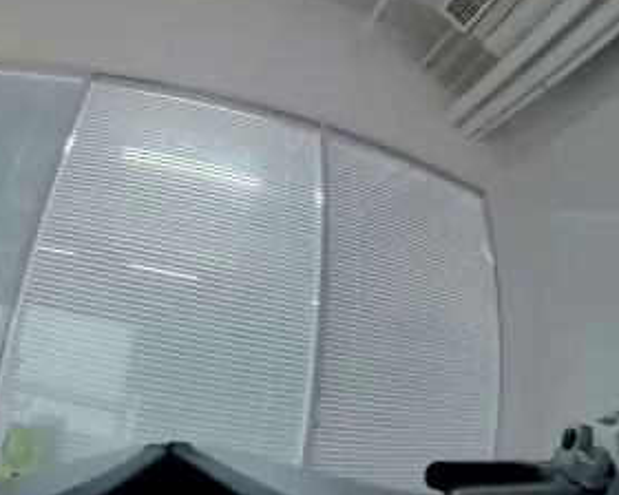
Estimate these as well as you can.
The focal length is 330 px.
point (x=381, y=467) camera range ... 1146mm
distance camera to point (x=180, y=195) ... 1123mm
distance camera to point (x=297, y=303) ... 1190mm
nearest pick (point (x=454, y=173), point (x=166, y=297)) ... point (x=166, y=297)
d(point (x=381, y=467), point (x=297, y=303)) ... 686mm
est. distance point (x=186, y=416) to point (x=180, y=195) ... 757mm
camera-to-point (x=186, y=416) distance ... 878mm
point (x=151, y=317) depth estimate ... 928mm
